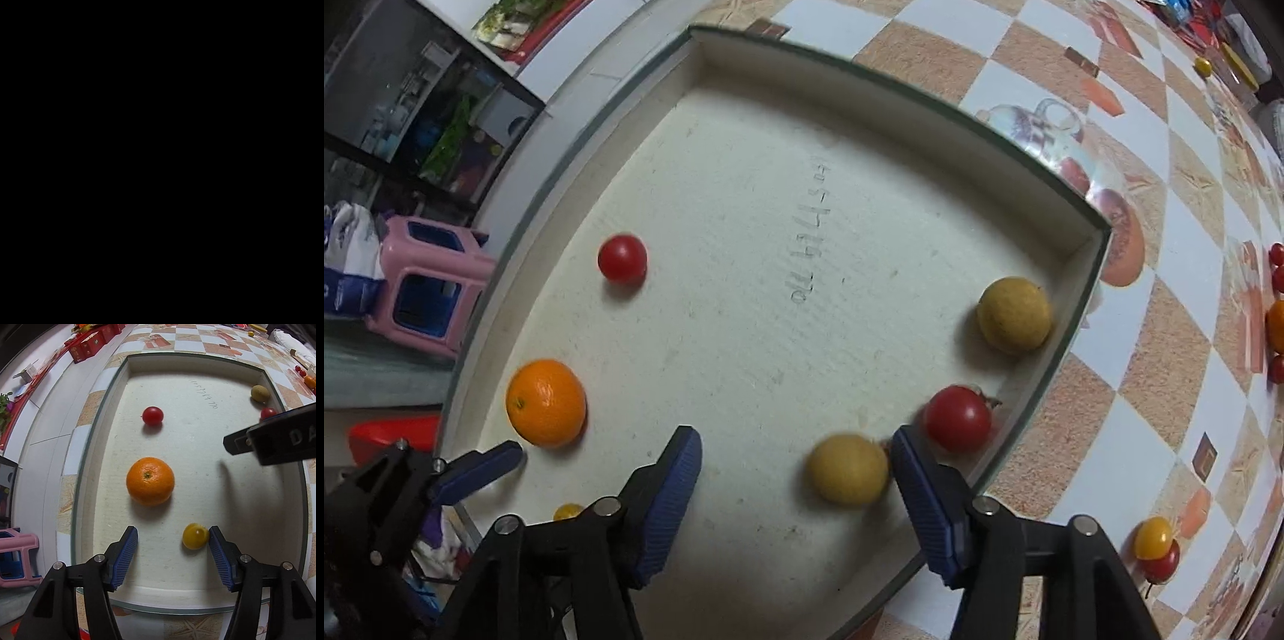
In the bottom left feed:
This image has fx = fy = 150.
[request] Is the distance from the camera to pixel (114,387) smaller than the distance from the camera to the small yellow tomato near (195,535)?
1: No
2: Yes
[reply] 1: No
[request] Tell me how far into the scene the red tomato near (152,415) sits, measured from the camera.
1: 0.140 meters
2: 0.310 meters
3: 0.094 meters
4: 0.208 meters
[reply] 1: 0.140 meters
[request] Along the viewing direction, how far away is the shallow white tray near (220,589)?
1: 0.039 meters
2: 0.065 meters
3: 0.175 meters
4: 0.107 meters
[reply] 4: 0.107 meters
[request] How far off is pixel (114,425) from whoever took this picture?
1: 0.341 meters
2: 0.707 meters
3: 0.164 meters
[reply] 3: 0.164 meters
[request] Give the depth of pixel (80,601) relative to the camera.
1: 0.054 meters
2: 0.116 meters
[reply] 2: 0.116 meters
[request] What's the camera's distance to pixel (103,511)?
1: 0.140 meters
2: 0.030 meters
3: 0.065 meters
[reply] 1: 0.140 meters
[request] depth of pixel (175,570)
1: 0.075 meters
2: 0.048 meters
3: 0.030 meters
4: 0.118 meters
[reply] 4: 0.118 meters
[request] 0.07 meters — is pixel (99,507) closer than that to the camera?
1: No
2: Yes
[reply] 1: No
